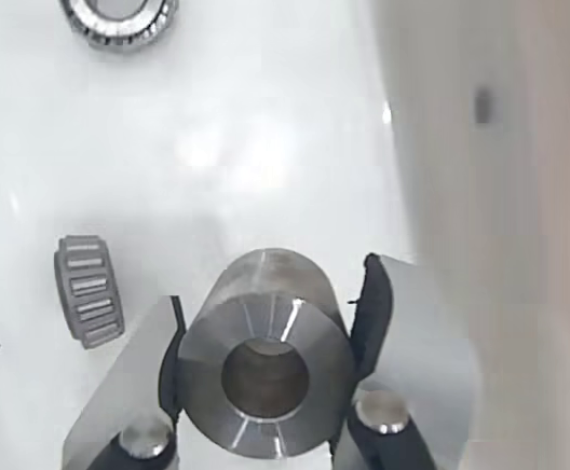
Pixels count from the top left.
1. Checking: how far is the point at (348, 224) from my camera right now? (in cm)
19.4
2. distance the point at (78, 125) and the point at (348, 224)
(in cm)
10.3
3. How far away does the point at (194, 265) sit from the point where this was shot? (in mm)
189
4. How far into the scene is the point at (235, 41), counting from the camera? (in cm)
18.6
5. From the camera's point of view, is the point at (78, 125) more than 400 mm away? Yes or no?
No.
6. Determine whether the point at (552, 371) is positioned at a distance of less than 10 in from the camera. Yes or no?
Yes.
